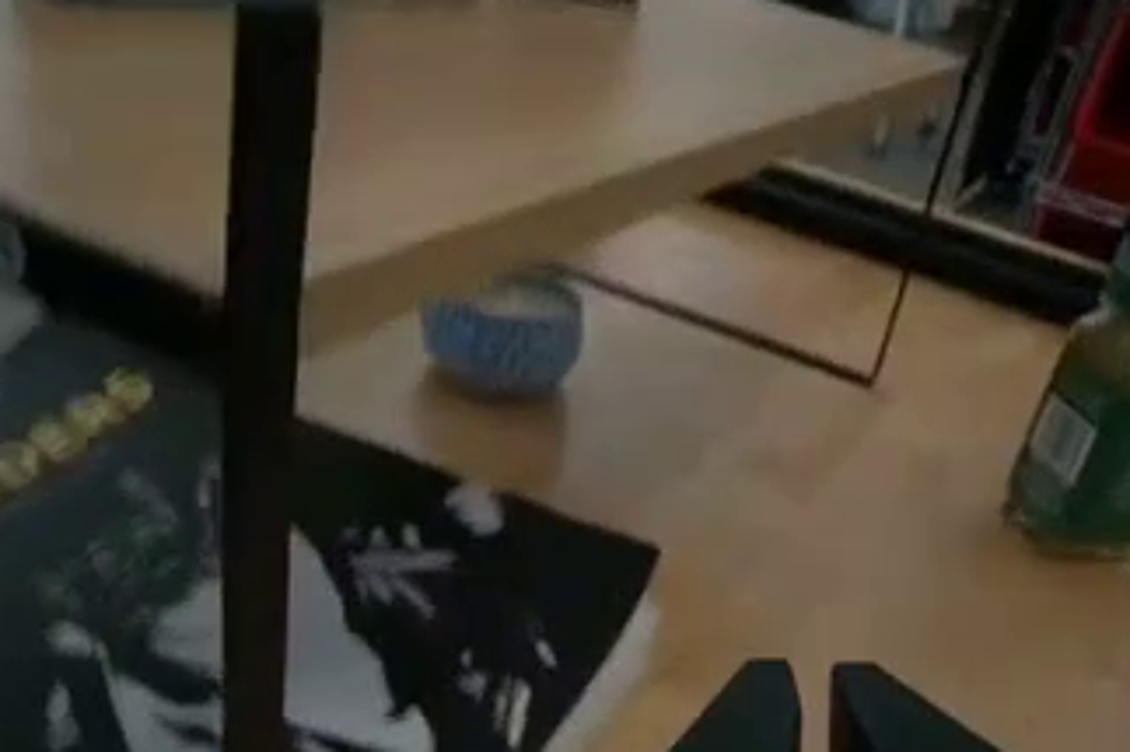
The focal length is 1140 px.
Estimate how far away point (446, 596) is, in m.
0.279
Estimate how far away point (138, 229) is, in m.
0.132
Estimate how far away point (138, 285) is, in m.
0.126
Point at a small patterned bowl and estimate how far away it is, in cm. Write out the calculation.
Location: (505, 334)
Edges: (429, 351), (581, 325)
Span in the image = √((581 − 429)² + (351 − 325)²) = 154 px
True span ≈ 5.9 cm
Depth = focal length × true span / span in the image = 1140 × 5.9 / 154 = 43.7 cm
